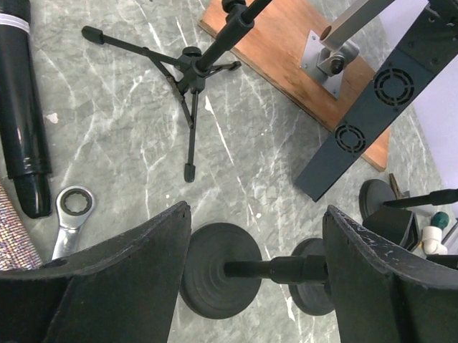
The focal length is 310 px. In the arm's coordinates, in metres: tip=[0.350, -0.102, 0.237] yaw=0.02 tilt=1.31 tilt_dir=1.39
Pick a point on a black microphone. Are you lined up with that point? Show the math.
Black microphone: at (1, 15)
Going straight down, the gripper lands at: (134, 249)
Gap right in the image ≈ -0.149 m
Gap up in the image ≈ 0.179 m
Image right, in the arm's axes = (cos(yaw), sin(yaw)) = (cos(0.02), sin(0.02)) = (1.000, 0.020)
Image up, in the arm's axes = (-sin(yaw), cos(yaw)) = (-0.020, 1.000)
Move = gap right × image right + gap up × image up = -0.149 × (1.000, 0.020) + 0.179 × (-0.020, 1.000) = (-0.153, 0.176) m
Goal = tip + move = (0.350, -0.102) + (-0.153, 0.176) = (0.197, 0.074) m
Distance to move = √((-0.153)² + 0.176²) = 0.233 m
Lined up (within 0.02 m)? 0.233 ≥ 0.02, so no
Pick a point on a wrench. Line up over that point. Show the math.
Wrench: at (72, 219)
Going straight down, the gripper lands at: (134, 249)
Gap right in the image ≈ -0.061 m
Gap up in the image ≈ 0.021 m
Image right, in the arm's axes = (cos(yaw), sin(yaw)) = (cos(0.02), sin(0.02)) = (1.000, 0.020)
Image up, in the arm's axes = (-sin(yaw), cos(yaw)) = (-0.020, 1.000)
Move = gap right × image right + gap up × image up = -0.061 × (1.000, 0.020) + 0.021 × (-0.020, 1.000) = (-0.061, 0.020) m
Goal = tip + move = (0.350, -0.102) + (-0.061, 0.020) = (0.289, -0.082) m
Distance to move = √((-0.061)² + 0.020²) = 0.064 m
Lined up before the move (within 0.02 m)? 0.064 ≥ 0.02, so no
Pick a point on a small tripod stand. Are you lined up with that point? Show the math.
Small tripod stand: at (193, 64)
Going straight down, the gripper lands at: (134, 249)
Gap right in the image ≈ 0.011 m
Gap up in the image ≈ 0.187 m
Image right, in the arm's axes = (cos(yaw), sin(yaw)) = (cos(0.02), sin(0.02)) = (1.000, 0.020)
Image up, in the arm's axes = (-sin(yaw), cos(yaw)) = (-0.020, 1.000)
Move = gap right × image right + gap up × image up = 0.011 × (1.000, 0.020) + 0.187 × (-0.020, 1.000) = (0.007, 0.187) m
Goal = tip + move = (0.350, -0.102) + (0.007, 0.187) = (0.357, 0.085) m
Distance to move = √(0.007² + 0.187²) = 0.187 m
Lined up (within 0.02 m)? 0.187 ≥ 0.02, so no
